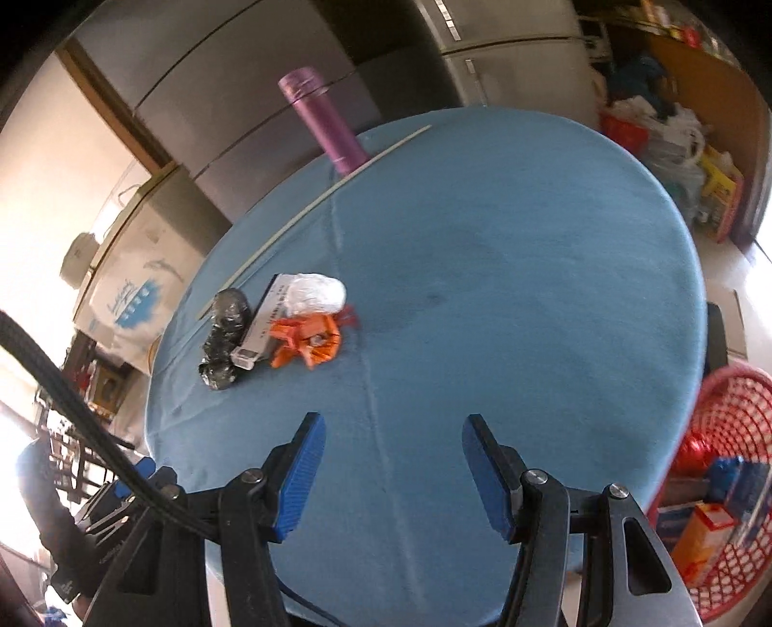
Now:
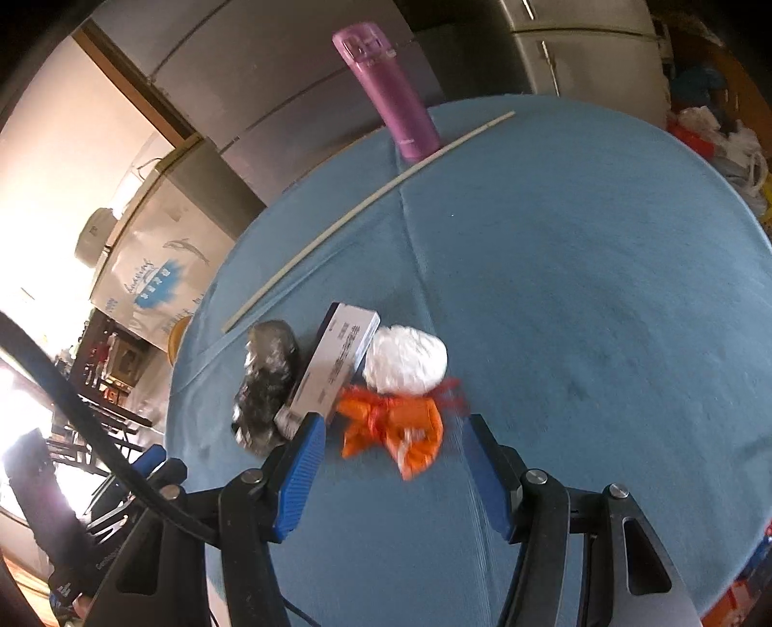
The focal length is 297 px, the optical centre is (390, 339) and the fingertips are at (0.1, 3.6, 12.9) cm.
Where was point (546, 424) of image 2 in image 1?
[410, 322]
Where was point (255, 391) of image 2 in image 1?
[217, 336]
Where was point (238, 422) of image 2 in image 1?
[204, 364]
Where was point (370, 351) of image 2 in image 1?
[289, 288]
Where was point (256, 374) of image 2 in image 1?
[217, 325]
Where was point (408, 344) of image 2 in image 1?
[313, 280]
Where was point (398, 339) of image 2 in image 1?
[307, 279]
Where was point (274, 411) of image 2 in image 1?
[230, 350]
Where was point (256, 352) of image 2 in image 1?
[218, 309]
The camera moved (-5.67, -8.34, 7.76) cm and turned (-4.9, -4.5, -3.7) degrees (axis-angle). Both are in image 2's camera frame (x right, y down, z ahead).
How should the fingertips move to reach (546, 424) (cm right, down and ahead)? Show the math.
Same point in image 1: (410, 322)
Lens distortion: too large to triangulate
Estimated depth ≈ 15.8 cm
Right of the camera ≈ 9.5 cm
Down from the camera ≈ 5.1 cm
From the fingertips = (right, down, depth) − fingertips = (9.5, 5.1, 15.8) − (0.1, 3.6, 12.9) = (9.4, 1.5, 2.9) cm
Between the fingers? no
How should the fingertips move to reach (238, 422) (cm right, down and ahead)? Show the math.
Same point in image 1: (204, 364)
Lens distortion: too large to triangulate
Estimated depth ≈ 22.9 cm
Right of the camera ≈ -13.3 cm
Down from the camera ≈ 7.2 cm
From the fingertips = (right, down, depth) − fingertips = (-13.3, 7.2, 22.9) − (0.1, 3.6, 12.9) = (-13.4, 3.6, 10.0) cm
Between the fingers? no
